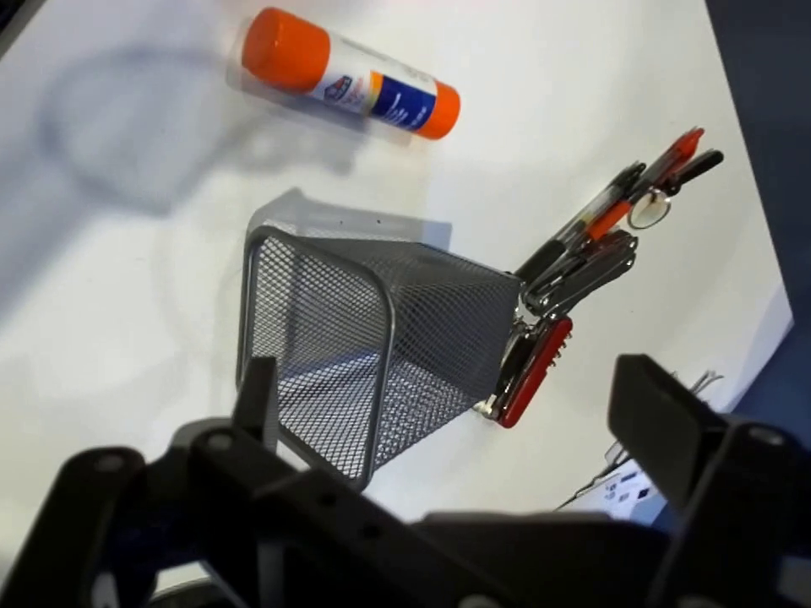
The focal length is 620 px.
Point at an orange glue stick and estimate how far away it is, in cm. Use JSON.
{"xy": [351, 75], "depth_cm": 26.2}
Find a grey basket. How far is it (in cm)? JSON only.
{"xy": [445, 324], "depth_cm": 26.7}
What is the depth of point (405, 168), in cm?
32.7
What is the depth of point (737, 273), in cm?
57.2
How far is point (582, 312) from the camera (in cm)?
46.1
